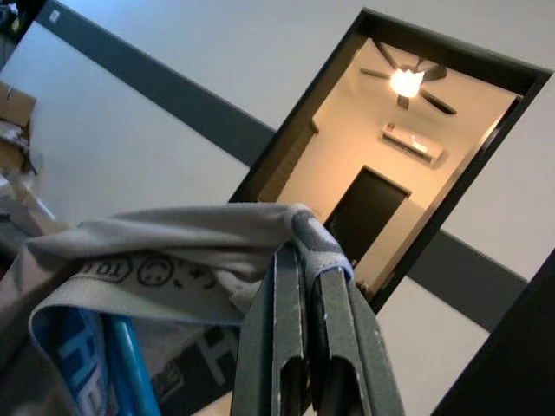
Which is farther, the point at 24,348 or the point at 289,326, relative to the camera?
the point at 24,348

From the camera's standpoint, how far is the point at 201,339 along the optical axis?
0.131 m

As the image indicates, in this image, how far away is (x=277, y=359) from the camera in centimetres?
6.3

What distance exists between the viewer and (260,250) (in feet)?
0.363

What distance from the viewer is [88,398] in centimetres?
12.4

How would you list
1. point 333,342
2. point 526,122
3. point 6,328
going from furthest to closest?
point 526,122 > point 6,328 > point 333,342

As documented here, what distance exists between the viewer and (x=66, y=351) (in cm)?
12.9

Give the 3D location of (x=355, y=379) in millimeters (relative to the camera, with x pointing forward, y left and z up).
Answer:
(62, -14, -31)

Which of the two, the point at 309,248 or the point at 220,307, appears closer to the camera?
the point at 309,248

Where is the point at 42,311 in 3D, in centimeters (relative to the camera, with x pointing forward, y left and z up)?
(12.9, 8.8, -4.0)

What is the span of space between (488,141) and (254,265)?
146.0 cm

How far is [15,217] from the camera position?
2.076 ft

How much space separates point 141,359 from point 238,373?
0.263 feet

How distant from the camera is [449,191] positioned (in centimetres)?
130.5

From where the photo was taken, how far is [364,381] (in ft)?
0.201

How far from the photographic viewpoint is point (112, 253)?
0.137m

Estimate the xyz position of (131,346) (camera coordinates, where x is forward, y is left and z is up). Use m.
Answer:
(0.126, 0.054, -0.052)

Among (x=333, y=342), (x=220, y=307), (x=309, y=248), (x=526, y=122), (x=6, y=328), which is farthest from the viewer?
(x=526, y=122)

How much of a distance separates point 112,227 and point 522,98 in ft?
5.162

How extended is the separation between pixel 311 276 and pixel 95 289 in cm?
9.1

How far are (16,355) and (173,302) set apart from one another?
0.291 feet

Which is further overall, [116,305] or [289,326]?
[116,305]

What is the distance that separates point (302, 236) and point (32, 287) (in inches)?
4.81
